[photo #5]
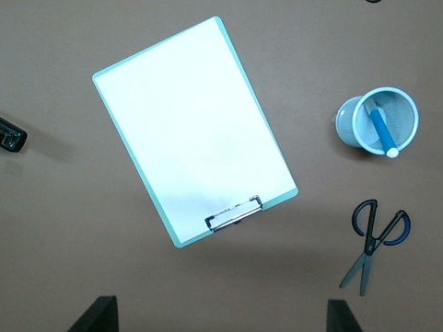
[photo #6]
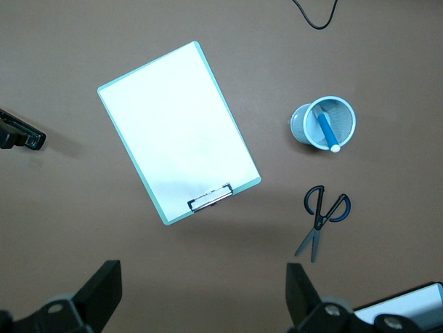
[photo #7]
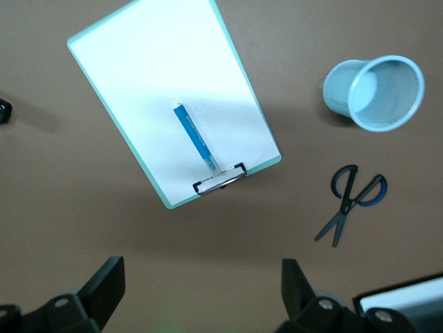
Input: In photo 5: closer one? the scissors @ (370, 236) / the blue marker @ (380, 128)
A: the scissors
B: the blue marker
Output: B: the blue marker
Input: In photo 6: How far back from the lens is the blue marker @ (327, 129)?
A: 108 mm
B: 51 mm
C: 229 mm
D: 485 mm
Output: D: 485 mm
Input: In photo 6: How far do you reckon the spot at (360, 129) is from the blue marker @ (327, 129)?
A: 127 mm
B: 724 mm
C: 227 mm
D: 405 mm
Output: A: 127 mm
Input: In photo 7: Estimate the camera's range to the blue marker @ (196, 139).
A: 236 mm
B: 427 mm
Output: B: 427 mm
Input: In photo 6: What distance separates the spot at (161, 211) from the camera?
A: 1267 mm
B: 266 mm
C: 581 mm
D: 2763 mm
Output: C: 581 mm
